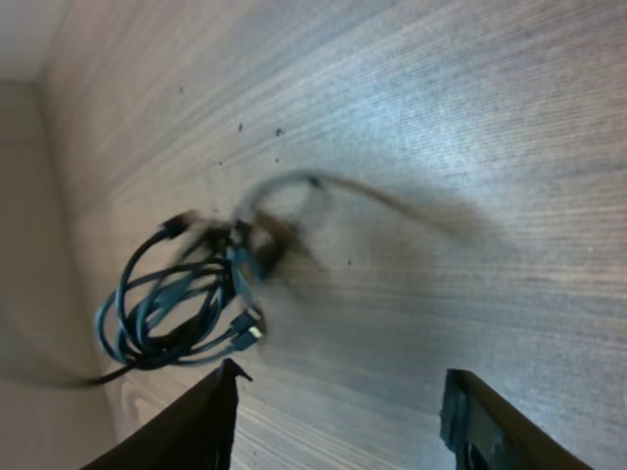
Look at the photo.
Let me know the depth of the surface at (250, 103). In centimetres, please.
Depth: 33.3 cm.

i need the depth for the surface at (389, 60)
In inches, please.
The depth is 9.0 in.

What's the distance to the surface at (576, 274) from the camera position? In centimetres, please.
Roughly 17.5 cm from the viewpoint.

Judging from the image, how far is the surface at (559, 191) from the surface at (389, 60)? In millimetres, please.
roughly 113 mm

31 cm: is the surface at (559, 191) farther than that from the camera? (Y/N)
N

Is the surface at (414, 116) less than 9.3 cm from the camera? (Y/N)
N

